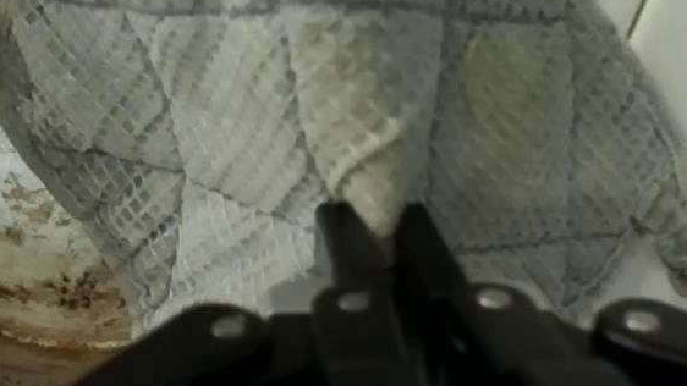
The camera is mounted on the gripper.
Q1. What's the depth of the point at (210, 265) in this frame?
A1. The depth is 17.9 cm.

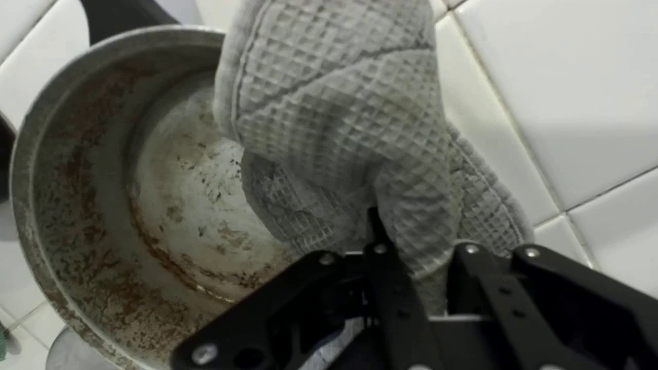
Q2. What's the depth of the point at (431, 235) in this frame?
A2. The depth is 11.8 cm.

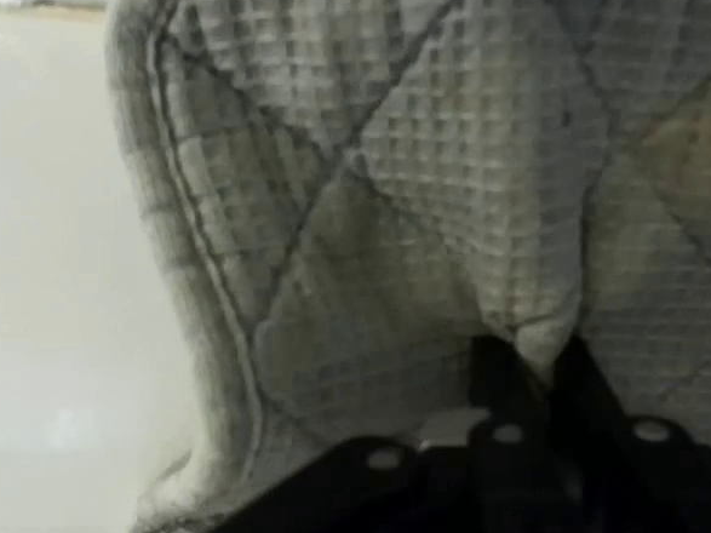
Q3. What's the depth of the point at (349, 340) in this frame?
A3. The depth is 17.2 cm.

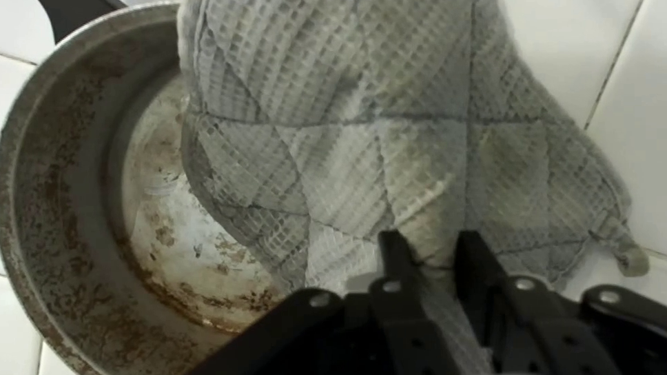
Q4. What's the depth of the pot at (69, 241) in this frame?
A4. The depth is 21.7 cm.

